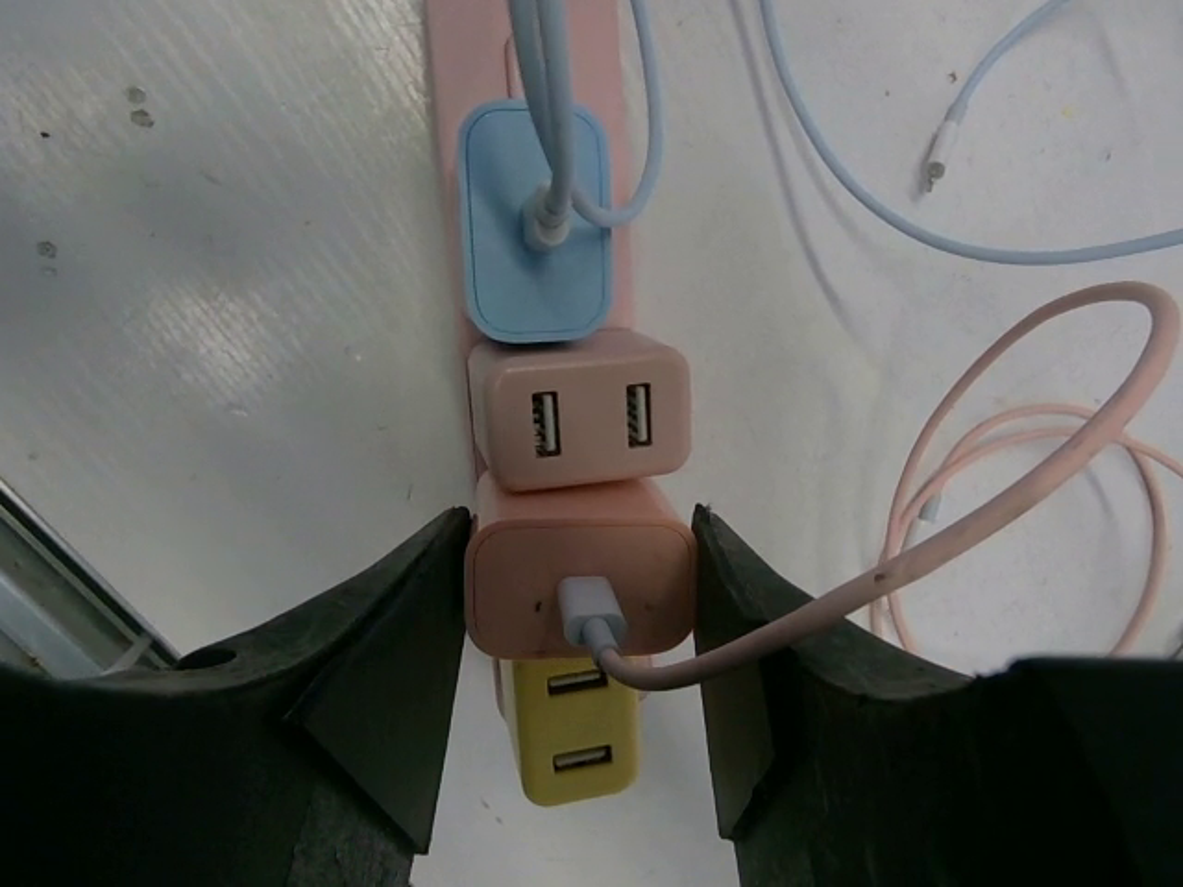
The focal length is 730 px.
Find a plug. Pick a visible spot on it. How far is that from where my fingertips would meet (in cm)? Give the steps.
Where the fingertips would meet: pixel (580, 529), depth ≈ 14.9 cm
Plug: pixel (594, 411), depth ≈ 13.7 cm
Ahead = object depth - fingertip depth = 13.7 - 14.9 = -1.2 cm
Right of the fingertips ≈ 0.3 cm
Down from the fingertips ≈ -2.4 cm
Total distance = sqrt(ahead^2 + right^2 + down^2) = sqrt((-1.2)^2 + 0.3^2 + (-2.4)^2) = 2.7 cm
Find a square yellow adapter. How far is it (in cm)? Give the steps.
Pixel: (573, 719)
Edge pixels: (510, 733), (638, 730)
Size in pixels = sqrt((638 - 510)^2 + (733 - 730)^2) = 128 px
Real size ≈ 2.7 cm
Depth = focal length * real size / size in pixels = 730 * 2.7 / 128 = 15.4 cm
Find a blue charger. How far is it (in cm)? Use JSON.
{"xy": [527, 296], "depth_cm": 13.2}
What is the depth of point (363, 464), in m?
0.20
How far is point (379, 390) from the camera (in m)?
0.20
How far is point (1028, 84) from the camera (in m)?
0.22
